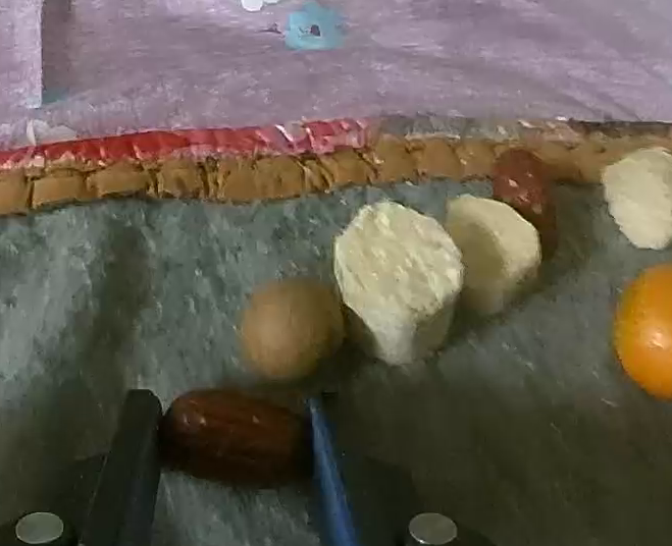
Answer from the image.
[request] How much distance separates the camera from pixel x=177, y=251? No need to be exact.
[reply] 14 centimetres, roughly.
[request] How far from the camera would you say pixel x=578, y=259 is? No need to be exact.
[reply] It's about 17 centimetres away.
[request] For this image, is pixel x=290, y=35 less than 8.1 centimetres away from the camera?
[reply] No.
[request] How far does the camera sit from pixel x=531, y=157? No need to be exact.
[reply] I'd say 16 centimetres.
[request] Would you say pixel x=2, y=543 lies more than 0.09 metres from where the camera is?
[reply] No.
